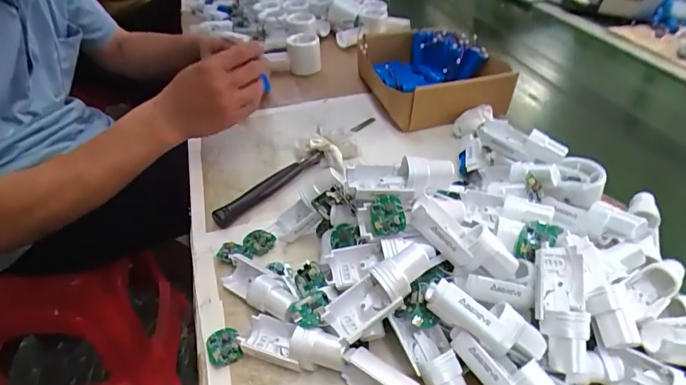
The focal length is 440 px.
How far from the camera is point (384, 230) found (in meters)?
0.374

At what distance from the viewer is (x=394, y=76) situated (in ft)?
2.462

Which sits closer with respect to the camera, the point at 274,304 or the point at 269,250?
the point at 274,304

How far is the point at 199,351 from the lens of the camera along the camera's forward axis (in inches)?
15.35

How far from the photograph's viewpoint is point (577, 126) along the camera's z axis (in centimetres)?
139.4

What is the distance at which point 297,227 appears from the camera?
46.3 cm

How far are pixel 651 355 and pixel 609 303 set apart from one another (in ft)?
0.194

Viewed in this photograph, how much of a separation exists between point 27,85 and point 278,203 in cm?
47.8

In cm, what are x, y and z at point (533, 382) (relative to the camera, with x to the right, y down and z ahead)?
(13.1, 13.1, 30.5)

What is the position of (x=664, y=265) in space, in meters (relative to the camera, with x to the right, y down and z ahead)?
(0.279, 0.064, 0.385)

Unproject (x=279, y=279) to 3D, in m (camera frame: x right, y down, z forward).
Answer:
(-0.059, 0.081, 0.413)

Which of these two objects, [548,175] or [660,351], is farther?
[548,175]

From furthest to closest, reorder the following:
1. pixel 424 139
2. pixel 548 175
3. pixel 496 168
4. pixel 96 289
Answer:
pixel 96 289 → pixel 424 139 → pixel 496 168 → pixel 548 175

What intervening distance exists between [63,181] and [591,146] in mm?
1434

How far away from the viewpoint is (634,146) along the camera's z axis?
133.6 centimetres

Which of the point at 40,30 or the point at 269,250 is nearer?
the point at 269,250

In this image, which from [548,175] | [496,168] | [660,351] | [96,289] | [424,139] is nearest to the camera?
[660,351]

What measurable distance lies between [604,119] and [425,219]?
1.249 meters

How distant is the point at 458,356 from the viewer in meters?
0.342

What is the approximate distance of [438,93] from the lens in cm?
62.3

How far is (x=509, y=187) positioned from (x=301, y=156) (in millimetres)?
263

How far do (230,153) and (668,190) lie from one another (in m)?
1.435

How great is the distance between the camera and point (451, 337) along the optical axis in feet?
1.119
